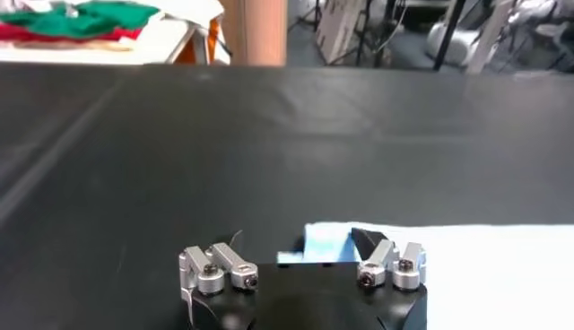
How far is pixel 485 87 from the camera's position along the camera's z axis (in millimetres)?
461

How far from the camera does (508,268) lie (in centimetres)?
24.9

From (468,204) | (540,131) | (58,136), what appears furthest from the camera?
(540,131)

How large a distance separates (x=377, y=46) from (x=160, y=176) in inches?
86.61

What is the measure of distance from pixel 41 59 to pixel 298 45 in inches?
108.38

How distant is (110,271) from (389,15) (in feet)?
7.377

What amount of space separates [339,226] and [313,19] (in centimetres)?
358.1

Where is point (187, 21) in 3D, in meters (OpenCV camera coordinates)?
(-0.241, -0.351, 0.709)

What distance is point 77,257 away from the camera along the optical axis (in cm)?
22.2

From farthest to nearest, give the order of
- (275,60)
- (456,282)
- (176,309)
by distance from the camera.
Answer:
(275,60), (456,282), (176,309)

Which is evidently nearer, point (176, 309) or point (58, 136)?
point (176, 309)

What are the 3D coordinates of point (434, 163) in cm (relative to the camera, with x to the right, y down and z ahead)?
(16.0, -0.3, 31.9)

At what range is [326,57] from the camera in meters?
2.601

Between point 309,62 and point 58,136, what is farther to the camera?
point 309,62

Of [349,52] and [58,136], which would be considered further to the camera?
[349,52]

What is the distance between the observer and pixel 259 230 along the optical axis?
9.75 inches

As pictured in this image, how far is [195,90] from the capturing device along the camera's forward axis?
42.2 cm

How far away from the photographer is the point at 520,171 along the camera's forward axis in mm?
314

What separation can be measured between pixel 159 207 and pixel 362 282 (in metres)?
0.187

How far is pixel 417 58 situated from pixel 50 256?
124.76 inches

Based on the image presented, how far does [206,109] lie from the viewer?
0.384 m

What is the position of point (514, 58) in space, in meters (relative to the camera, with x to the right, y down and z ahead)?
(2.234, -1.055, 2.869)

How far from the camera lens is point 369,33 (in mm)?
2183
